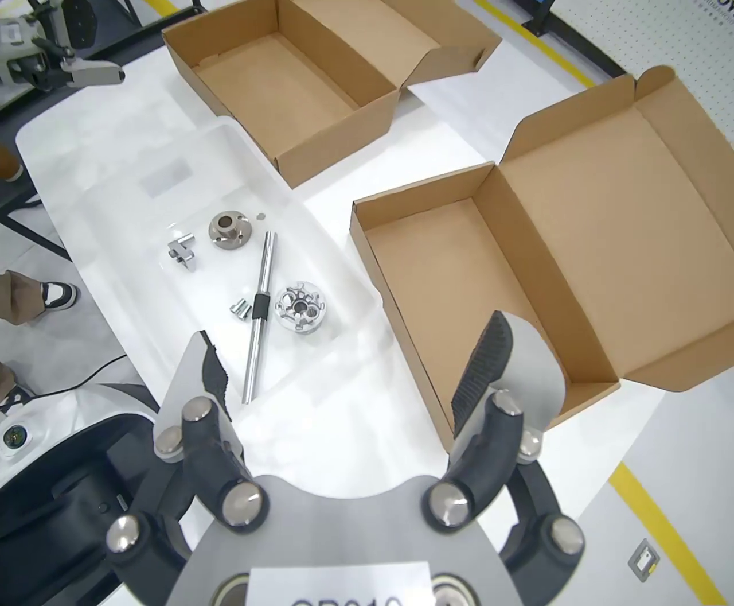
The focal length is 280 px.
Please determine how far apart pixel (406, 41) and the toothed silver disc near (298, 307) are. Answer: About 51.1 centimeters
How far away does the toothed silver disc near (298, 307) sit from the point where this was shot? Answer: About 34.4 centimeters
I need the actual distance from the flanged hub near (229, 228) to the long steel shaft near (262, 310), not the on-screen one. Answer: About 11.9 centimeters
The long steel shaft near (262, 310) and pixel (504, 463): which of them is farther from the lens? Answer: The long steel shaft near (262, 310)
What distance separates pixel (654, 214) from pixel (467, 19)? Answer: About 43.9 centimeters
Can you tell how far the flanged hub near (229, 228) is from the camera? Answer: About 35.7 centimeters
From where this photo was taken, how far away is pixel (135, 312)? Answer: About 33.4 centimeters
